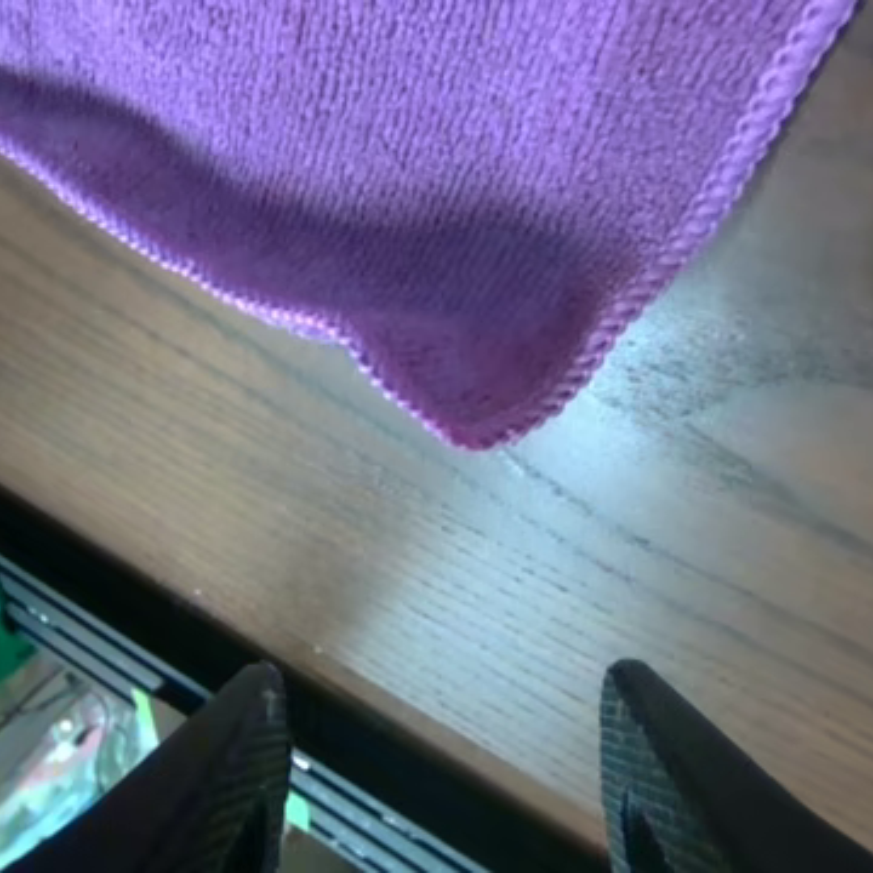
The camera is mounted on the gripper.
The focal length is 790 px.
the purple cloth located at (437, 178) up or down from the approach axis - Up.
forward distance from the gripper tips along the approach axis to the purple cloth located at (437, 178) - 6.0cm.
